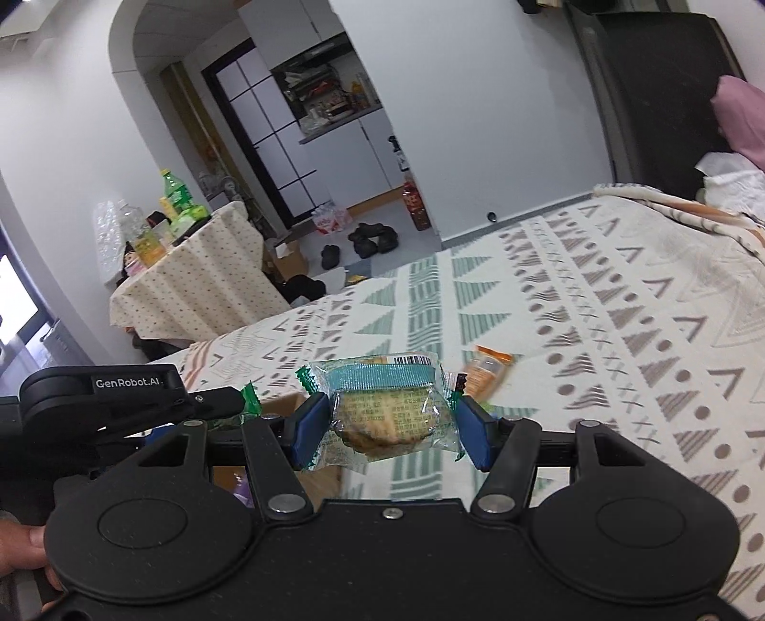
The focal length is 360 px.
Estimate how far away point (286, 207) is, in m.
3.37
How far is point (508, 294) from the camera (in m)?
0.49
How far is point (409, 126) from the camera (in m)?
1.37
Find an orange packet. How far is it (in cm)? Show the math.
Location: (488, 370)
Opposite edges: (466, 364), (501, 382)
Size in pixels = √((501 − 466)² + (382 − 364)²) = 39 px
Actual size ≈ 4.4 cm
Depth = focal length × actual size / size in pixels = 360 × 4.4 / 39 = 40.6 cm
